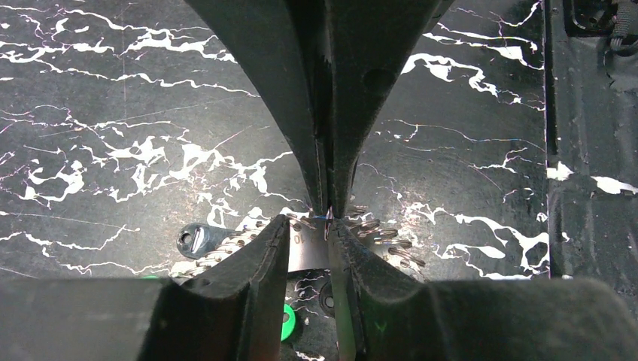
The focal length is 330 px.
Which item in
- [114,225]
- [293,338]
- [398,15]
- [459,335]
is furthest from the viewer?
[114,225]

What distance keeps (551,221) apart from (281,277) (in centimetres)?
18.8

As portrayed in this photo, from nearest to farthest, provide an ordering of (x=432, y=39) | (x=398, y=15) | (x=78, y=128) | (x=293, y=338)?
(x=398, y=15)
(x=293, y=338)
(x=78, y=128)
(x=432, y=39)

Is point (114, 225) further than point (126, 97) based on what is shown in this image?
No

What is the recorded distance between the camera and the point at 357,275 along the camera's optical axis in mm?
78

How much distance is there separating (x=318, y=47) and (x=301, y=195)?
0.143 metres

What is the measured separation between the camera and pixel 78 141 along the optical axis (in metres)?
0.233

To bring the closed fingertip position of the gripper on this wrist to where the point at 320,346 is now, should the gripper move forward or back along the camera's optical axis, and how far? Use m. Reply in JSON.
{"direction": "forward", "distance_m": 0.033}

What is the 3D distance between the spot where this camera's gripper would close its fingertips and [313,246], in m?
0.020

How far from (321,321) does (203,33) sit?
9.43 inches

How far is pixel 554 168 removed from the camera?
223 mm

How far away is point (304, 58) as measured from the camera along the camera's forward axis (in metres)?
0.076

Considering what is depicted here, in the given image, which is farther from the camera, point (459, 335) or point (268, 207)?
point (268, 207)

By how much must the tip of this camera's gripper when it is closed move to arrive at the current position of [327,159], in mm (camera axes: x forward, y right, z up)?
(-34, 8, 26)

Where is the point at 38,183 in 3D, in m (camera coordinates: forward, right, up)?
(0.221, -0.189, 0.000)

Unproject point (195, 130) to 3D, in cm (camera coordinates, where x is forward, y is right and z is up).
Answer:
(23.5, -8.5, 3.8)

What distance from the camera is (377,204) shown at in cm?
21.3

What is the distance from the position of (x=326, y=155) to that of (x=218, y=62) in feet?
0.612

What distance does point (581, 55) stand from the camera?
0.257m

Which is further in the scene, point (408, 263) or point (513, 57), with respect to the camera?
point (513, 57)

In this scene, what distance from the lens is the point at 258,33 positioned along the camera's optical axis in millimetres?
69

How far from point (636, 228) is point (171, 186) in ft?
1.002

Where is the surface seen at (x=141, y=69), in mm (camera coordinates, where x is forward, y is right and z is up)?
(256, -136, 90)

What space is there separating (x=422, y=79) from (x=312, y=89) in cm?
18.9

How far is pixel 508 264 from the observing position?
0.649 ft

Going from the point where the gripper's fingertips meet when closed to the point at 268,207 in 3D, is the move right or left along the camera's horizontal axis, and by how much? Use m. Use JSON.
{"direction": "left", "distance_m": 0.026}

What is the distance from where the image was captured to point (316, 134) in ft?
0.334
